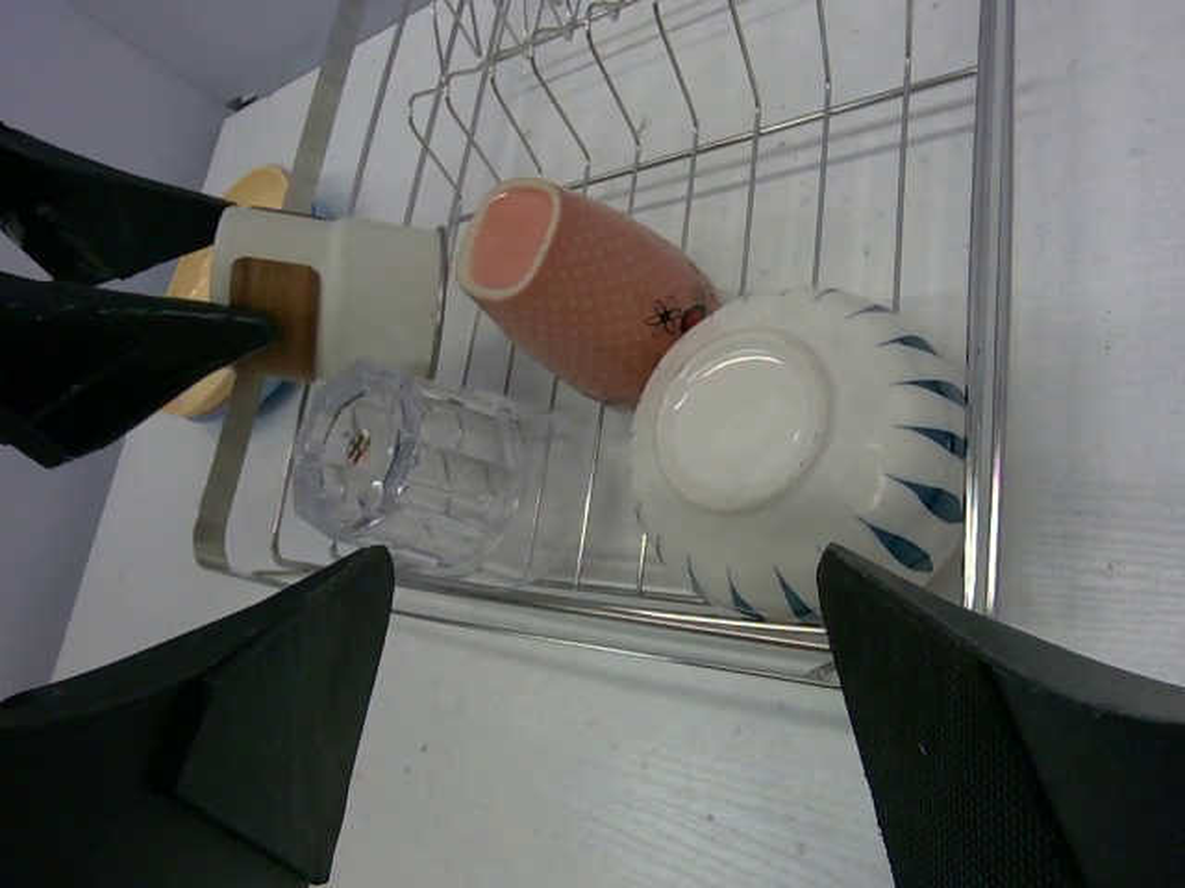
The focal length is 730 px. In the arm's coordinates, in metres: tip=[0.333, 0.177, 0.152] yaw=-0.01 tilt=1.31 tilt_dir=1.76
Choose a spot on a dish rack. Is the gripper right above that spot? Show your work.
Dish rack: at (824, 139)
Going straight down, the gripper lands at: (757, 593)
Error right in the picture ≈ 0.019 m
Error up in the picture ≈ 0.200 m
Picture right, in the arm's axes = (cos(yaw), sin(yaw)) = (cos(-0.01), sin(-0.01)) = (1.000, -0.010)
Picture up, in the arm's axes = (-sin(yaw), cos(yaw)) = (0.010, 1.000)
Move = error right × picture right + error up × picture up = 0.019 × (1.000, -0.010) + 0.200 × (0.010, 1.000) = (0.021, 0.200) m
New position = tip + move = (0.333, 0.177) + (0.021, 0.200) = (0.354, 0.377) m
Length of the move = √(0.021² + 0.200²) = 0.201 m
Lined up (within 0.02 m)? 0.201 ≥ 0.02, so no
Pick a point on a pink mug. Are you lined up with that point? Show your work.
Pink mug: at (578, 282)
Going straight down, the gripper lands at: (757, 593)
Error right in the picture ≈ -0.037 m
Error up in the picture ≈ 0.097 m
Picture right, in the arm's axes = (cos(yaw), sin(yaw)) = (cos(-0.01), sin(-0.01)) = (1.000, -0.010)
Picture up, in the arm's axes = (-sin(yaw), cos(yaw)) = (0.010, 1.000)
Move = error right × picture right + error up × picture up = -0.037 × (1.000, -0.010) + 0.097 × (0.010, 1.000) = (-0.036, 0.097) m
New position = tip + move = (0.333, 0.177) + (-0.036, 0.097) = (0.297, 0.274) m
Length of the move = √((-0.036)² + 0.097²) = 0.103 m
Lined up (within 0.02 m)? 0.103 ≥ 0.02, so no
